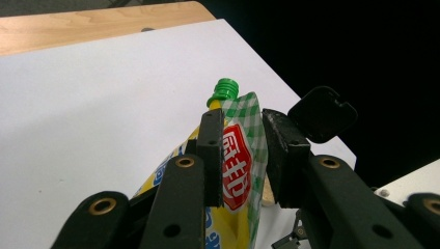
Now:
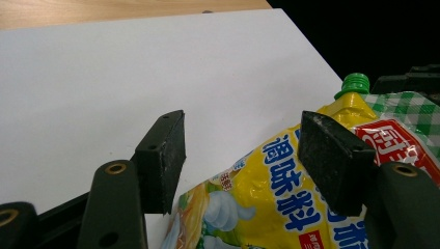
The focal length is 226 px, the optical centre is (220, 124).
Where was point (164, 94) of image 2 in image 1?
[99, 121]
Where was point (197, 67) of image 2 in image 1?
[135, 89]
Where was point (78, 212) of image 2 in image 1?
on the gripper
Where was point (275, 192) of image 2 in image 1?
hidden
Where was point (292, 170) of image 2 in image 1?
hidden
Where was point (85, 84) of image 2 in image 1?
[7, 122]
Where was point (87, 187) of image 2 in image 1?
[12, 231]
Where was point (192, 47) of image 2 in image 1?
[129, 68]
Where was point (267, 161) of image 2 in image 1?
hidden
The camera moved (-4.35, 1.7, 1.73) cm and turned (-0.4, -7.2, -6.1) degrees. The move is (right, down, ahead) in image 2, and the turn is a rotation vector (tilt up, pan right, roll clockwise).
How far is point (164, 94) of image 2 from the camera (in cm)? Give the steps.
Match in image 1: (99, 121)
Lens distortion: small
With the camera's turn undone = (99, 121) rotated by (0.4, 7.2, 6.1) degrees = (134, 109)
Disparity in x = 134 - 164 = -30 px
Pixels from centre = 134 - 220 = -86 px
Depth = (focal length × move right - pixels from centre × move ahead) / disparity = (226 × (-4.35) - (-86) × 1.73) / (-30) = (-983.1 - (-148.78)) / (-30) = -834.32 / (-30) = 27.8 cm
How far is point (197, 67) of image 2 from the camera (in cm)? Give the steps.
Match in image 1: (135, 89)
Lens distortion: small
With the camera's turn undone = (135, 89) rotated by (0.4, 7.2, 6.1) degrees = (170, 82)
Disparity in x = 170 - 197 = -27 px
Pixels from centre = 170 - 220 = -50 px
Depth = (focal length × move right - pixels from centre × move ahead) / disparity = (226 × (-4.35) - (-50) × 1.73) / (-27) = (-983.1 - (-86.5)) / (-27) = -896.6 / (-27) = 33.2 cm
